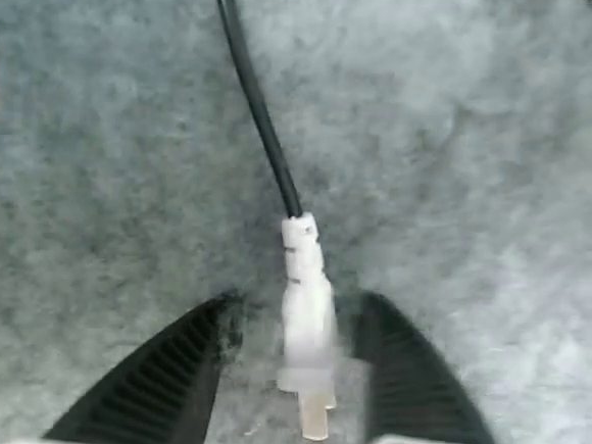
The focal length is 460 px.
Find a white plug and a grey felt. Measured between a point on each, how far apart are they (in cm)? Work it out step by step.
White plug: pixel (307, 309), depth: about 11.1 cm
Grey felt: pixel (114, 201), depth: about 10.7 cm
Gap in the image plane: about 5.2 cm
Depth gap = 11.1 - 10.7 = 0.4 cm
Straight-line distance = sqrt(gap in the image plane^2 + depth gap^2) = sqrt(5.2^2 + 0.4^2) = 5.2 cm
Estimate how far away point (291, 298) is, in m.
0.11
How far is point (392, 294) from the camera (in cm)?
11.9
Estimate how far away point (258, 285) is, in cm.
11.6
